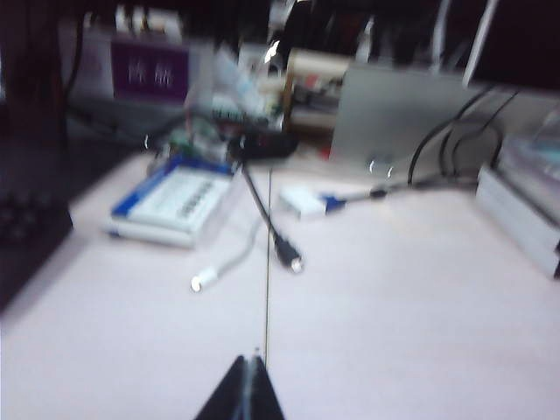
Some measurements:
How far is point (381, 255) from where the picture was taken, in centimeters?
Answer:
45.5 cm or so.
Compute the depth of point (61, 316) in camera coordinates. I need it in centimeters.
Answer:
About 32.5 cm.
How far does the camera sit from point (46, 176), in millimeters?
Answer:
501 mm.
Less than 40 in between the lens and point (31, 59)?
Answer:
yep
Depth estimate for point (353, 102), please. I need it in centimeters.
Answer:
Point (353, 102) sits about 62.9 cm away.
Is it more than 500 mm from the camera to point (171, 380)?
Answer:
nope
